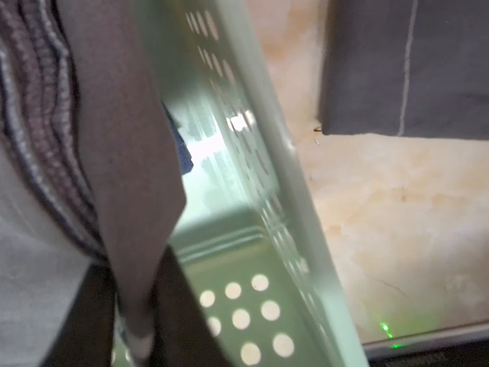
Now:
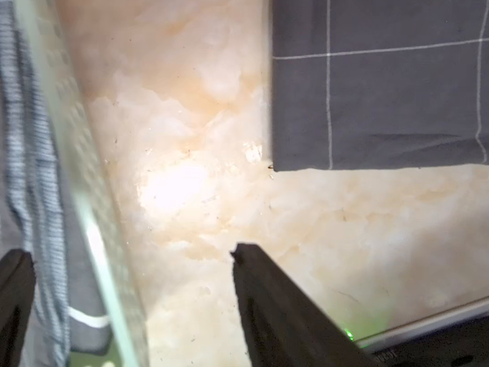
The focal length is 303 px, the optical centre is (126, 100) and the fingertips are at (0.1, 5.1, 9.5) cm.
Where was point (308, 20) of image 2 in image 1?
out of view
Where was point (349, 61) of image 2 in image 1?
out of view
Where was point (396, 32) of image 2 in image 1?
out of view
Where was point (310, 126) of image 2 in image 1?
[380, 78]
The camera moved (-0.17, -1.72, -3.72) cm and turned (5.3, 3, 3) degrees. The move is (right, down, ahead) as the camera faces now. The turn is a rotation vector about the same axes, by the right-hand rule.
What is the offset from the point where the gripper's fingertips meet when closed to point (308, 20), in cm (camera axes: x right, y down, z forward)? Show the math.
In image 1: out of view, so can't triangulate
Estimated depth ≈ 17.8 cm
Right of the camera ≈ 10.7 cm
Down from the camera ≈ -4.4 cm
Offset = (right, down, depth) − fingertips = (10.7, -4.4, 17.8) − (0.1, 5.1, 9.5) = (10.6, -9.5, 8.3) cm
Would closing now pinch that exact spot? no
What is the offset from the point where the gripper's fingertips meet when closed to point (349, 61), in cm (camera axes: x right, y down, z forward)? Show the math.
In image 1: out of view, so can't triangulate
Estimated depth ≈ 17.9 cm
Right of the camera ≈ 13.2 cm
Down from the camera ≈ -2.1 cm
Offset = (right, down, depth) − fingertips = (13.2, -2.1, 17.9) − (0.1, 5.1, 9.5) = (13.1, -7.2, 8.4) cm
Would closing now pinch that exact spot? no
